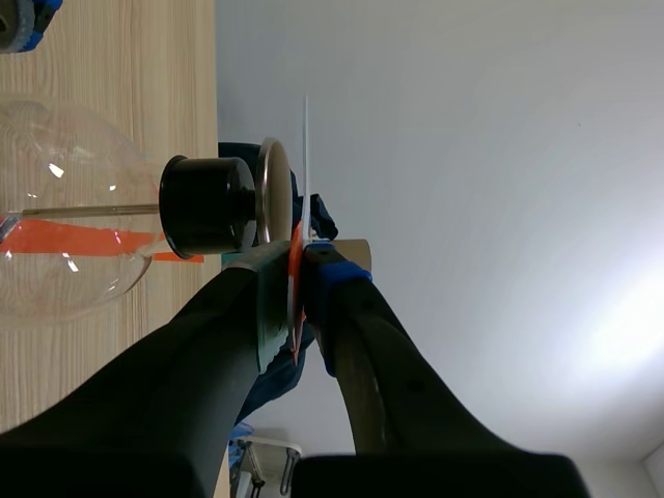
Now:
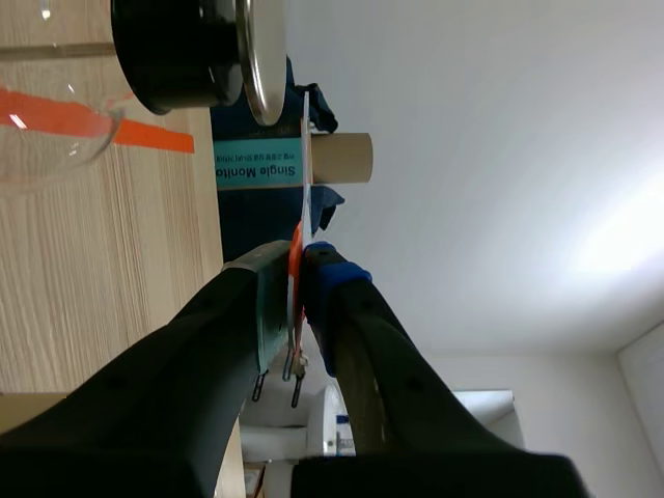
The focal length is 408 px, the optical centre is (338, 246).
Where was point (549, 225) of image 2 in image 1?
[550, 320]
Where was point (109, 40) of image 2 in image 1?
[154, 203]
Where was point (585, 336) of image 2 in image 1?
[605, 439]
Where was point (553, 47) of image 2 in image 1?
[531, 157]
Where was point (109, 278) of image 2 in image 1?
hidden
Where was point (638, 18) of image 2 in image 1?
[602, 133]
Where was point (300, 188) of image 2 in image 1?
hidden
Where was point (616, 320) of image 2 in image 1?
[636, 420]
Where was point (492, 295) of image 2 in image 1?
[500, 394]
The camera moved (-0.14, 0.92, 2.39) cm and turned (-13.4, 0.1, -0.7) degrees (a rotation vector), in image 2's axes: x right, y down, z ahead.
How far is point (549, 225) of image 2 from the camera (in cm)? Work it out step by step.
In image 1: (550, 320)
Lens distortion: small
Corrected for the turn = (550, 320) rotated by (13.4, -0.1, 0.7) degrees = (546, 226)
Shift in x = 546 - 549 = -3 px, too small to triangulate
Depth: about 151.7 cm
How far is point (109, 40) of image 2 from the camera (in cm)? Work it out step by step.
In image 1: (154, 203)
Lens distortion: small
Corrected for the turn = (154, 203) rotated by (13.4, -0.1, 0.7) degrees = (144, 100)
Shift in y = 100 - 40 = 60 px
Pixels from centre = 100 - 246 = -146 px
Depth = (focal length * move down - pixels from centre * move ahead) / shift = (408 * 0.92 - (-146) * 2.39) / 60 = (375.36 - (-348.94)) / 60 = 724.3 / 60 = 12.1 cm
